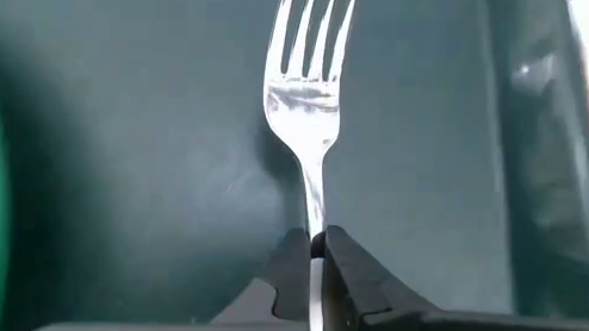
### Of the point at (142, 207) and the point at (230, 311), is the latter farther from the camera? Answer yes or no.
no

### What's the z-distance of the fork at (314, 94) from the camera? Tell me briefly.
Around 15.0 cm.

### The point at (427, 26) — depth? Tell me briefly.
Roughly 17.4 cm.

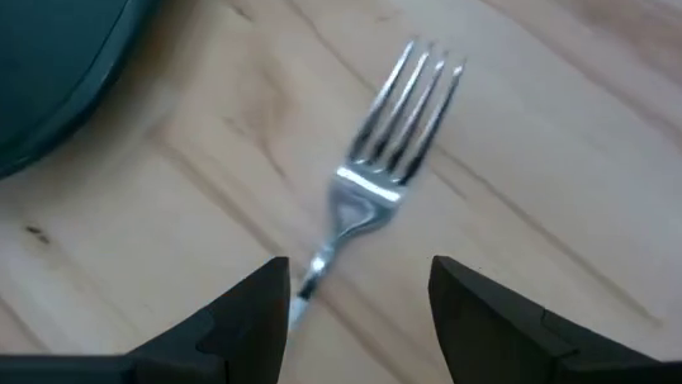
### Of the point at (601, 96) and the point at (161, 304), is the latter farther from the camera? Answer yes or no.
no

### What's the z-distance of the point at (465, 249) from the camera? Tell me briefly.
Around 15.0 cm.

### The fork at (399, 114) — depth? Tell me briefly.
Roughly 16.9 cm.

